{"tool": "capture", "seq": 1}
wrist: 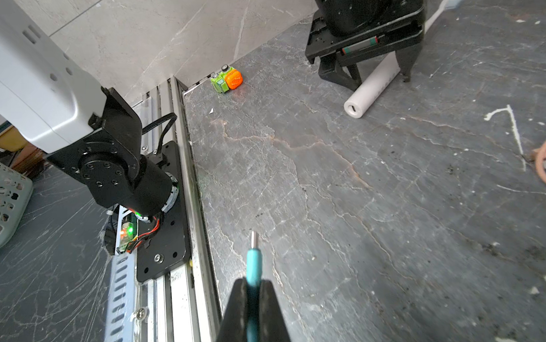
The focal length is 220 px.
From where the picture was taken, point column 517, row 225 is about 19 cm away.
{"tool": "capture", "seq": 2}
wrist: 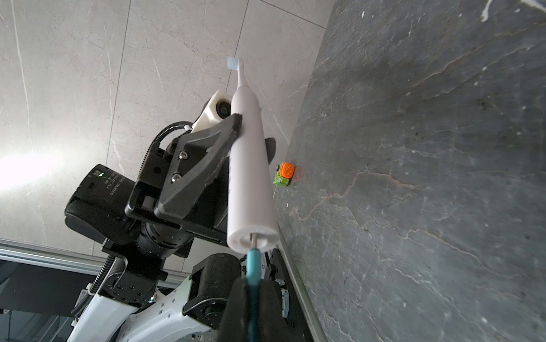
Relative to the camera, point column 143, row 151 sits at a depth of 55 cm.
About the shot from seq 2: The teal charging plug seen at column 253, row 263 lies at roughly 9 cm from the camera.
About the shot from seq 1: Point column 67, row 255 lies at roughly 32 cm from the camera.
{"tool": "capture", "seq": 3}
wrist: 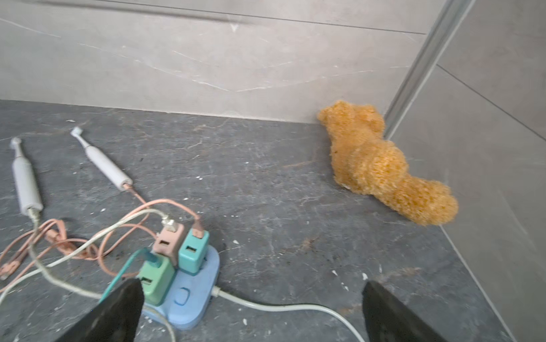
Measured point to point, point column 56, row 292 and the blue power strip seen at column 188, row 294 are 18 cm apart.
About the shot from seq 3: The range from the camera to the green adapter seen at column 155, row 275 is 24 cm.
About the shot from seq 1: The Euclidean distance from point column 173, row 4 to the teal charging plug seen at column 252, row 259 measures 51 cm.
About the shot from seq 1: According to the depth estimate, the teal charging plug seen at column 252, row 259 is 9 cm from the camera.
